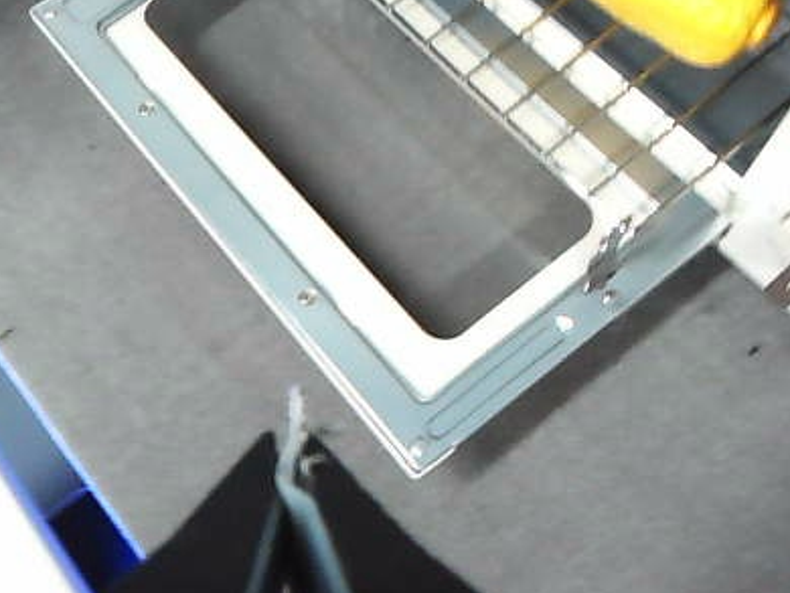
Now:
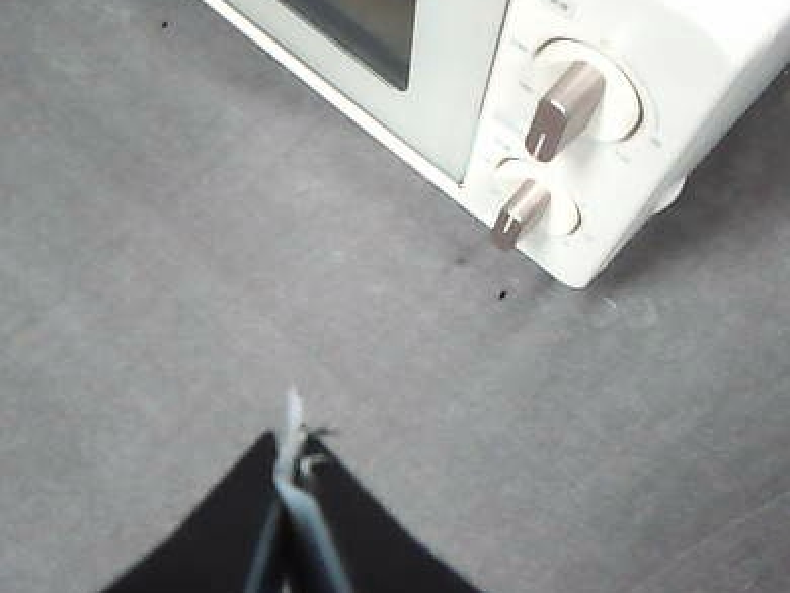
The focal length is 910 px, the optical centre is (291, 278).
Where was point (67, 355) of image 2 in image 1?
[292, 357]
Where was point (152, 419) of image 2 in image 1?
[372, 433]
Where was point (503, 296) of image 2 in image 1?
[754, 352]
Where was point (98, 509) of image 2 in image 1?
hidden
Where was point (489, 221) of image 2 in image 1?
[763, 273]
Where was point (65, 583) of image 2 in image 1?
hidden
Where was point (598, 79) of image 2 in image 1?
out of view
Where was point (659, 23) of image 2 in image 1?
out of view
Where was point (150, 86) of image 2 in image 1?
[392, 97]
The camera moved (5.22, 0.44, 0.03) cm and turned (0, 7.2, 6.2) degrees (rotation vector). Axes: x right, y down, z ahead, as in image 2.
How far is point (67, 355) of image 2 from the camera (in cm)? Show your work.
Match in image 1: (292, 357)
Lens distortion: small
Corrected for the turn = (292, 357) rotated by (0, -7.2, -6.2) degrees = (186, 363)
Shift in x = 186 - 67 = 119 px
Pixels from centre = 186 - 291 = -105 px
Depth = (focal length * move right - pixels from centre * move ahead) / shift = (910 * 5.22 - (-105) * 0.03) / 119 = (4750.2 - (-3.15)) / 119 = 4753.35 / 119 = 39.9 cm
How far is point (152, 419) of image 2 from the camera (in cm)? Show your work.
Match in image 1: (372, 433)
Lens distortion: small
Corrected for the turn = (372, 433) rotated by (0, -7.2, -6.2) degrees = (274, 429)
Shift in x = 274 - 152 = 122 px
Pixels from centre = 274 - 291 = -17 px
Depth = (focal length * move right - pixels from centre * move ahead) / shift = (910 * 5.22 - (-17) * 0.03) / 122 = (4750.2 - (-0.51)) / 122 = 4750.71 / 122 = 38.9 cm
